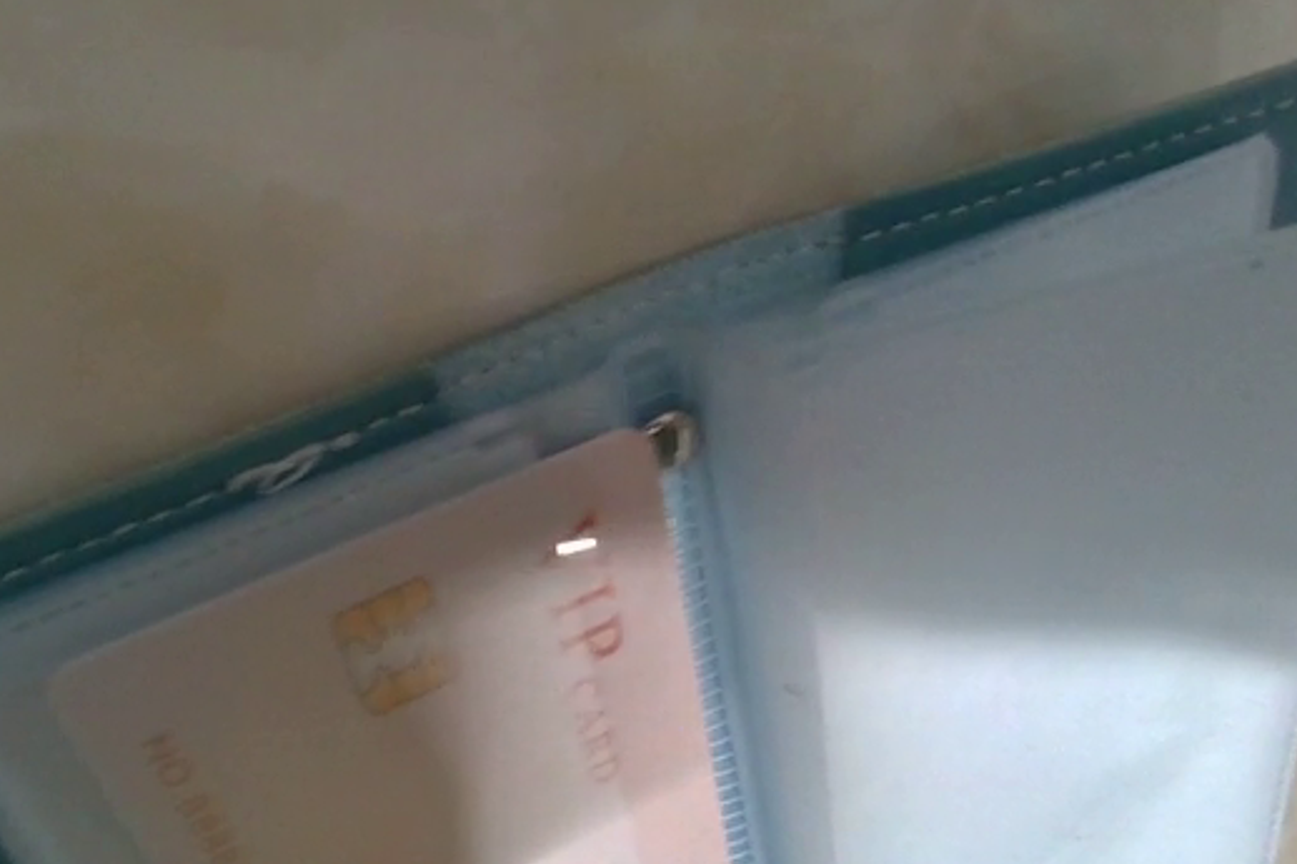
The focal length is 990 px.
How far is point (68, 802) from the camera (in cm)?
8.4
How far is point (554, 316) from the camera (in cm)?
8.9
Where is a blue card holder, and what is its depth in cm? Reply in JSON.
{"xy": [697, 351], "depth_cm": 9.2}
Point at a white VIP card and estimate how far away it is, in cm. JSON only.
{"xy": [434, 709], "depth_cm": 9.2}
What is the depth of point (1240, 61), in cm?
11.1
